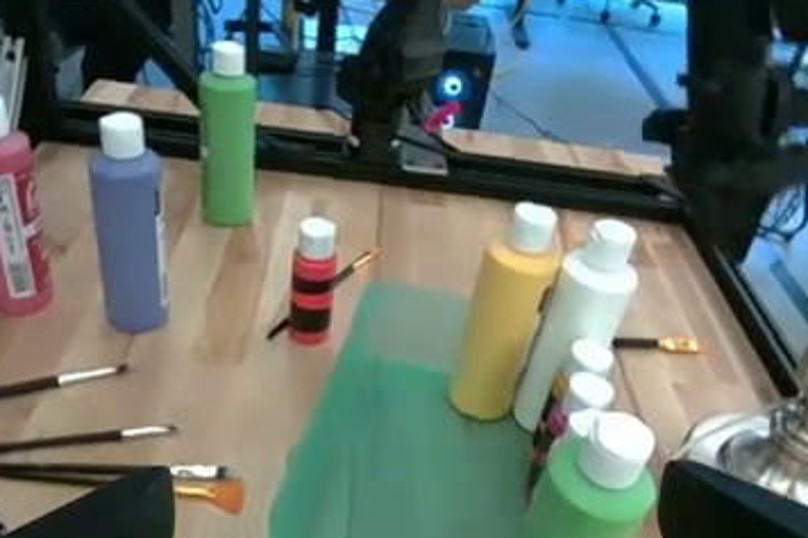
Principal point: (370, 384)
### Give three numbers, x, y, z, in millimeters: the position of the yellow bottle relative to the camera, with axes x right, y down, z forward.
(95, -69, 461)

